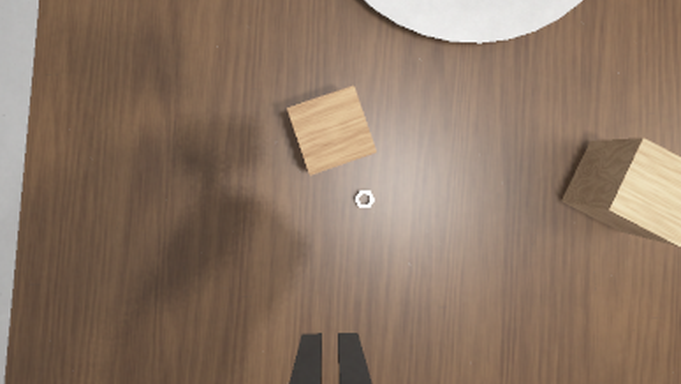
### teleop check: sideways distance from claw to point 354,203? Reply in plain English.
Probably 2 centimeters right.

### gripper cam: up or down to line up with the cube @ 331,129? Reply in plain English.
Up, in the camera frame.

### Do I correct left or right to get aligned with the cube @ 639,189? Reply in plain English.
Right for the cube @ 639,189.

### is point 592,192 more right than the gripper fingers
Yes

